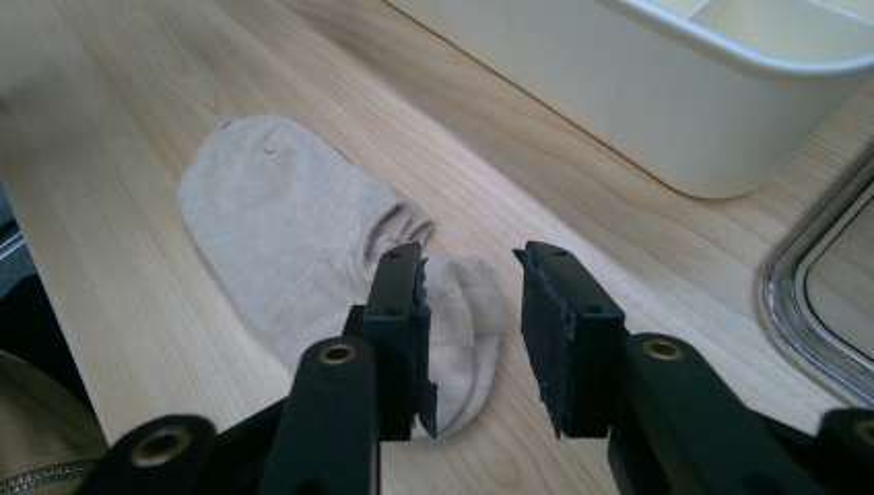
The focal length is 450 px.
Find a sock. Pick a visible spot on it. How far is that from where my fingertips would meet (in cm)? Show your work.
Where the fingertips would meet: pixel (471, 273), depth ≈ 11.2 cm
Sock: pixel (310, 248), depth ≈ 20.8 cm
Ahead = object depth − fingertip depth = 20.8 − 11.2 = 9.6 cm
Right of the fingertips ≈ -6.7 cm
Down from the fingertips ≈ -0.6 cm
Straight-line distance = √(ahead² + right² + down²) = √(9.6² + (-6.7)² + (-0.6)²) = 11.7 cm
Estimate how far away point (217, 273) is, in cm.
21.1
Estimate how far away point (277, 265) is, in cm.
20.7
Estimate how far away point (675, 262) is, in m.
0.175
